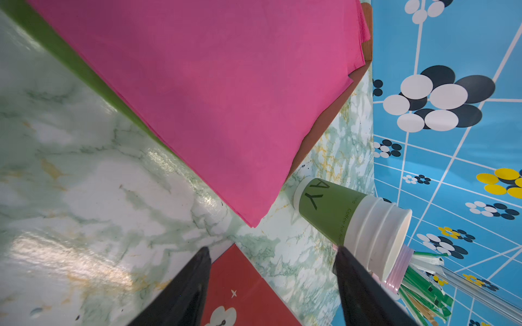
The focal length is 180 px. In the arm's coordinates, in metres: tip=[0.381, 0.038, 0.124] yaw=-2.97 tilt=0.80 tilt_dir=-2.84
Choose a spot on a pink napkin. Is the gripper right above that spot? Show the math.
Pink napkin: pixel (229, 74)
Where the gripper would land: (183, 178)
Gap right in the picture ≈ 0.017 m
Gap up in the picture ≈ 0.083 m
Picture right, in the arm's axes = (cos(yaw), sin(yaw)) = (cos(-2.97), sin(-2.97)) = (-0.985, -0.171)
Picture up, in the arm's axes = (-sin(yaw), cos(yaw)) = (0.171, -0.985)
Move = gap right · picture right + gap up · picture up = 0.017 · (-0.985, -0.171) + 0.083 · (0.171, -0.985) = (-0.003, -0.085) m
Target = tip + move = (0.381, 0.038) + (-0.003, -0.085) = (0.378, -0.047) m
Length of the move = √((-0.003)² + (-0.085)²) = 0.085 m
Lined up (within 0.02 m)? 0.085 ≥ 0.02, so no
